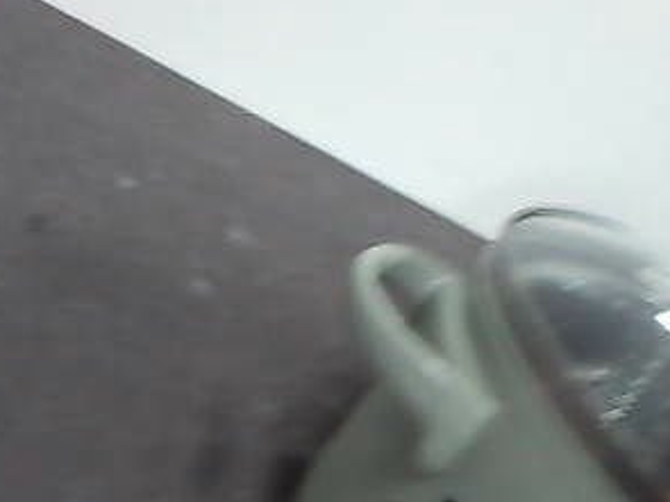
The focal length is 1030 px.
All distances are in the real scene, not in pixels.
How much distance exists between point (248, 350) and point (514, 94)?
1.190ft

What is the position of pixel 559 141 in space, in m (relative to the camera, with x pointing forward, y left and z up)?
(0.774, -0.171, 0.083)

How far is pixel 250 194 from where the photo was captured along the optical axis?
63.2cm

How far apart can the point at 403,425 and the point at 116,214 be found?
278mm

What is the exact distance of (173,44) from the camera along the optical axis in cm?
72.9

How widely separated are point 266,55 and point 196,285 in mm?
279

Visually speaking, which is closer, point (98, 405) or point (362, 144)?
point (98, 405)

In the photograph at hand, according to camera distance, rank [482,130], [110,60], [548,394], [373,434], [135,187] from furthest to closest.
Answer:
[482,130] → [110,60] → [135,187] → [373,434] → [548,394]

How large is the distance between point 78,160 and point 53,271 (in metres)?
0.12

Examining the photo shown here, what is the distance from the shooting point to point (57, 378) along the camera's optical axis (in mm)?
389

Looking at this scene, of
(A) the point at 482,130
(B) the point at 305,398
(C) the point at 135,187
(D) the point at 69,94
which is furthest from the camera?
(A) the point at 482,130

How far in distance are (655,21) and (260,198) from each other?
0.32 metres

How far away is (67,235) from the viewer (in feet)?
1.57

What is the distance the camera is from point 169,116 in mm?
667

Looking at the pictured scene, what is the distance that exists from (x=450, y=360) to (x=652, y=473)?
2.61 inches

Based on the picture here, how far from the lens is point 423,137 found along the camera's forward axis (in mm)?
769

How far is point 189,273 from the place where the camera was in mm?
510

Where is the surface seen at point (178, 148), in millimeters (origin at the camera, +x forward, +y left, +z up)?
(631, 93, 61)

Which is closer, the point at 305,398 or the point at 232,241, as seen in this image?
the point at 305,398

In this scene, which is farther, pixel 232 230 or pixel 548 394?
pixel 232 230

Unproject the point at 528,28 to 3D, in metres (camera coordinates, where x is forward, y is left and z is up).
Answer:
(0.730, -0.137, 0.159)

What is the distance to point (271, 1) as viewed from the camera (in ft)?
2.35

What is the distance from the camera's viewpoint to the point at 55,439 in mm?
360
